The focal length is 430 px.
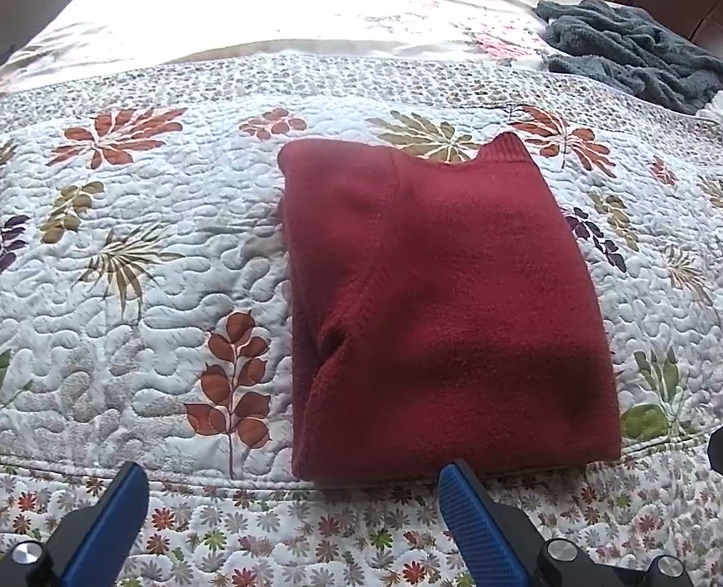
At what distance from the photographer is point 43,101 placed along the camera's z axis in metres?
0.49

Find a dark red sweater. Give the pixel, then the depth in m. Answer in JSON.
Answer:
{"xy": [438, 309], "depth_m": 0.258}

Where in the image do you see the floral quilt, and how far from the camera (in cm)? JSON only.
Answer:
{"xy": [72, 309], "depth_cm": 27.3}

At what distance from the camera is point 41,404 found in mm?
222

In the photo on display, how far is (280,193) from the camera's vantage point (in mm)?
381

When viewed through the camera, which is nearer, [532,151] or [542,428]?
[542,428]

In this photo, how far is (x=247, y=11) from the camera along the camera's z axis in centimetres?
76.7

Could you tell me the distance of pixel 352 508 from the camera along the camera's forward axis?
0.23 meters

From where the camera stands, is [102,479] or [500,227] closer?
[102,479]

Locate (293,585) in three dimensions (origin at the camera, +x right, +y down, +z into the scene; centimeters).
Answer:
(-3.3, 16.1, 19.3)

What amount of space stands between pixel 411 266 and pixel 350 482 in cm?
14.0

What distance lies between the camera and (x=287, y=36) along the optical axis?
66.7 centimetres

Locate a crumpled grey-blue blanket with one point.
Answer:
[637, 50]

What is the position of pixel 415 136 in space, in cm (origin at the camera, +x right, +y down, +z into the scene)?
(7.0, -19.0, 48.7)

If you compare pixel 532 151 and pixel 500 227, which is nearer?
pixel 500 227

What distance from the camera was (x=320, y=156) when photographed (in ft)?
1.00

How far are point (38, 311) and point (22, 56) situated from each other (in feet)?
2.85

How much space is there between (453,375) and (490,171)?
0.19 meters

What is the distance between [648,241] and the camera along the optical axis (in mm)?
422

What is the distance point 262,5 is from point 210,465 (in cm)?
97.4
